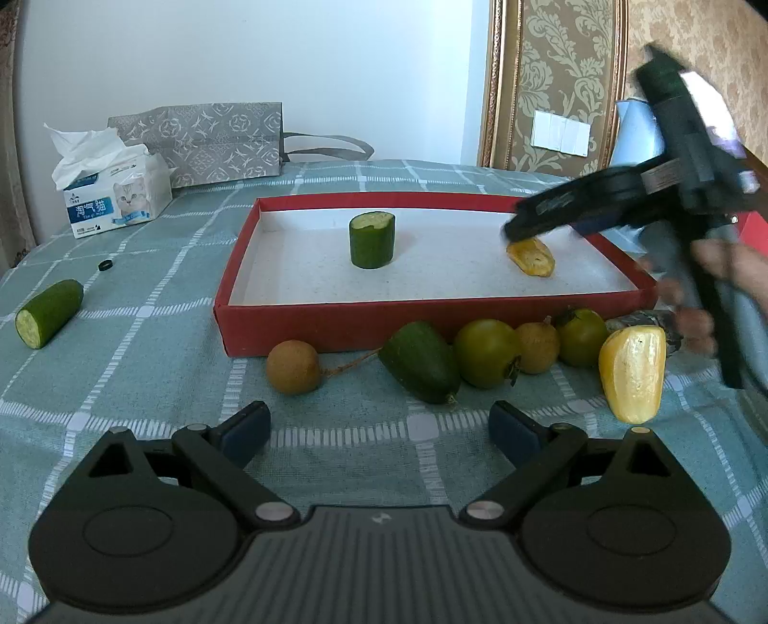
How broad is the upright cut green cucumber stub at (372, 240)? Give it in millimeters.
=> 34 mm
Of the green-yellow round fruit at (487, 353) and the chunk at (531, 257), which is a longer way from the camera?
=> the chunk
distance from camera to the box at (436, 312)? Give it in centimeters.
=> 18.5 cm
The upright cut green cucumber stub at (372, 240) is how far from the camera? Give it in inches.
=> 10.3 in
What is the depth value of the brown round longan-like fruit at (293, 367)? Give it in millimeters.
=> 164 mm
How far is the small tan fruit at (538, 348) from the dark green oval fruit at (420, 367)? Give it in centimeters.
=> 6.9 cm
